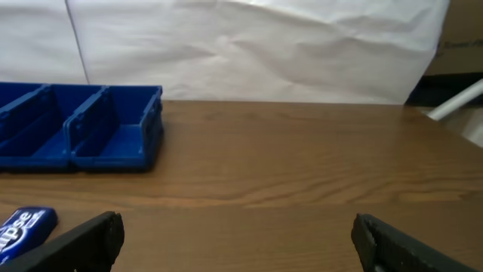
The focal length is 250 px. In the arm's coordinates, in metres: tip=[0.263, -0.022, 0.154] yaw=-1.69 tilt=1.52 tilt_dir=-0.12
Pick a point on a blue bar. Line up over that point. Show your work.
Blue bar: at (22, 226)
Spot straight below the gripper: below the picture
Offset right in the picture ≈ -0.211 m
Offset up in the picture ≈ 0.088 m
Picture right, in the arm's axes = (cos(yaw), sin(yaw)) = (cos(-1.69), sin(-1.69)) = (-0.119, -0.993)
Picture up, in the arm's axes = (-sin(yaw), cos(yaw)) = (0.993, -0.119)
Move = offset right * picture right + offset up * picture up = -0.211 * (-0.119, -0.993) + 0.088 * (0.993, -0.119) = (0.112, 0.199) m
Target = tip + move = (0.263, -0.022) + (0.112, 0.199) = (0.375, 0.177) m
Distance to move = sqrt(0.112^2 + 0.199^2) = 0.228 m
Already lined up (within 0.02 m)? 0.228 >= 0.02, so no
